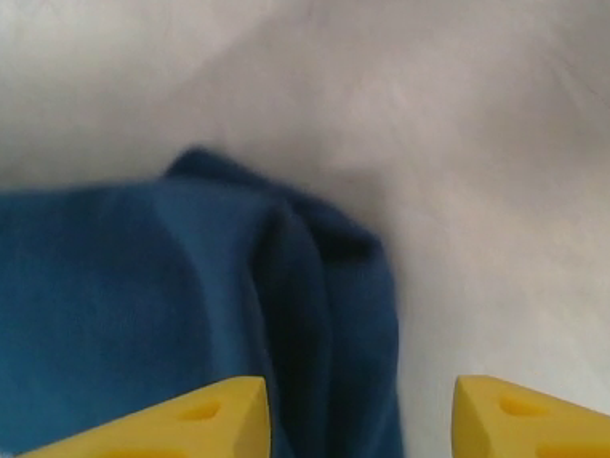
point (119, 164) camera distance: 16.7 cm
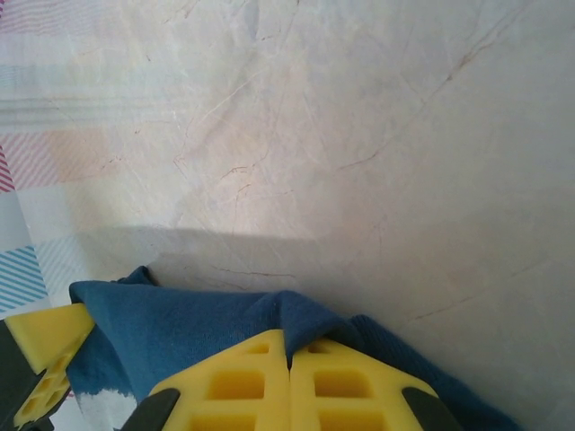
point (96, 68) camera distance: 17.7 cm
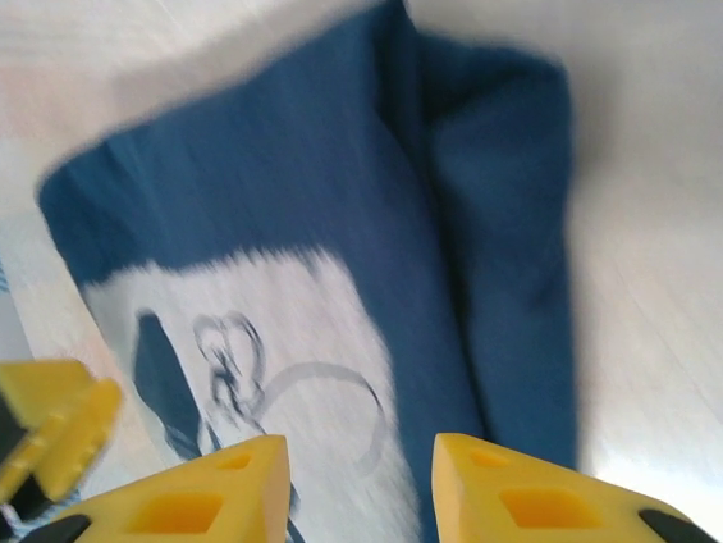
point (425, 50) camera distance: 13.2 cm
